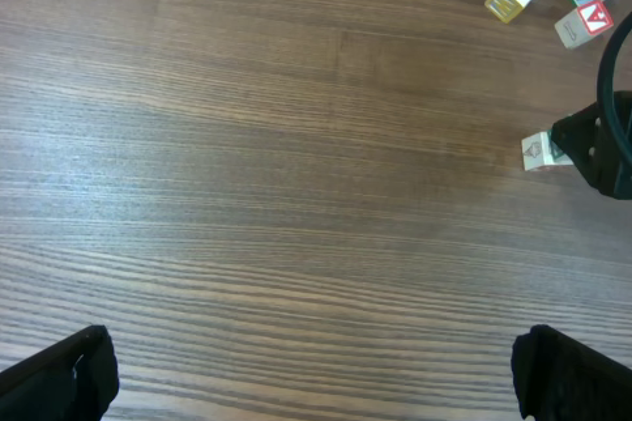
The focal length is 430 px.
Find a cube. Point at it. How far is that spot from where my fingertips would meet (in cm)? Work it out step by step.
Where the fingertips would meet: pixel (318, 348), depth ≈ 9.5 cm
Cube: pixel (586, 21), depth ≈ 39.1 cm
Forward = object depth − fingertip depth = 39.1 − 9.5 = 29.6 cm
Right of the fingertips ≈ 24.7 cm
Down from the fingertips ≈ -19.9 cm
Distance = √(forward² + right² + down²) = √(29.6² + 24.7² + (-19.9)²) = 43.4 cm
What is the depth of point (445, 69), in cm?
39.9
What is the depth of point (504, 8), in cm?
40.0
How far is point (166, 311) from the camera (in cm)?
33.9
